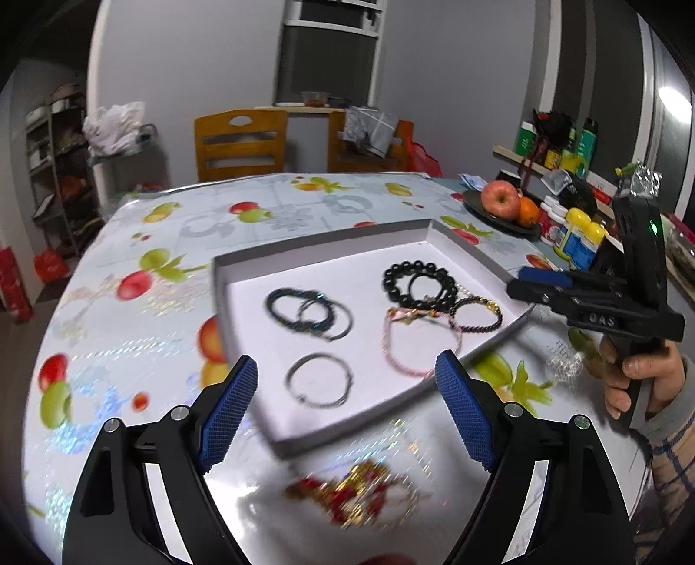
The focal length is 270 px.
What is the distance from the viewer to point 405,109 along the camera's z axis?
1.236 metres

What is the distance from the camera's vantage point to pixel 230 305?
9.42 inches

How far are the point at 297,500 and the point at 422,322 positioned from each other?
192mm

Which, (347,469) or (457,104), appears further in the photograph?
(457,104)

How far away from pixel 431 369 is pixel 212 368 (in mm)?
179

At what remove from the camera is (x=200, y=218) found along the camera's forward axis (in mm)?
377

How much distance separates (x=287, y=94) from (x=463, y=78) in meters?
0.909

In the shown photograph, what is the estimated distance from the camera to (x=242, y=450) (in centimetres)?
14.2

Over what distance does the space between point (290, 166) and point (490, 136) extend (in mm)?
991

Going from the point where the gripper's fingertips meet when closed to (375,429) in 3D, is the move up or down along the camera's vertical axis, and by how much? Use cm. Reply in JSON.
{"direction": "down", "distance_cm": 6.4}

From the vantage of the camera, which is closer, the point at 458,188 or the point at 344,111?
the point at 458,188

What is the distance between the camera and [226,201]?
1.421ft

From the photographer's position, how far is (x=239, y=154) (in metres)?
0.996

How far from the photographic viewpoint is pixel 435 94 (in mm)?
1203

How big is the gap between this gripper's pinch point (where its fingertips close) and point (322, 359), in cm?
8.1

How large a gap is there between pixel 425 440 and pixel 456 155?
140.1cm

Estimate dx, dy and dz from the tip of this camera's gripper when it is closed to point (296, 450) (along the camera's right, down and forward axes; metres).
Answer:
(-0.031, 0.064, 0.009)

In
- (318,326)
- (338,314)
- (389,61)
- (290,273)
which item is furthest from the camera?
(389,61)

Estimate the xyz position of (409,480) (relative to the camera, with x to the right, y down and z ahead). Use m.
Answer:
(0.040, 0.126, 0.138)

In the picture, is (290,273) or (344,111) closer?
(290,273)

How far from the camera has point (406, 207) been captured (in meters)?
0.491

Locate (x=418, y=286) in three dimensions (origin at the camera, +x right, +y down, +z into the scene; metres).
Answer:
(0.080, -0.001, 0.298)

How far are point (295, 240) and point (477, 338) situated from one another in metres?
0.213

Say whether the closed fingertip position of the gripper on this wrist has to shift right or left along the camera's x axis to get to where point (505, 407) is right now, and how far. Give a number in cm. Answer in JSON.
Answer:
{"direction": "right", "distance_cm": 5.3}

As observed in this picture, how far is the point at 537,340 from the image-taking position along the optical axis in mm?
247

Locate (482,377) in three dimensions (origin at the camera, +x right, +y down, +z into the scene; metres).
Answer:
(0.120, 0.080, 0.208)

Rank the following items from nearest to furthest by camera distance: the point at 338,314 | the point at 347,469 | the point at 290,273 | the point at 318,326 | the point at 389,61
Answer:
the point at 347,469 < the point at 318,326 < the point at 338,314 < the point at 290,273 < the point at 389,61
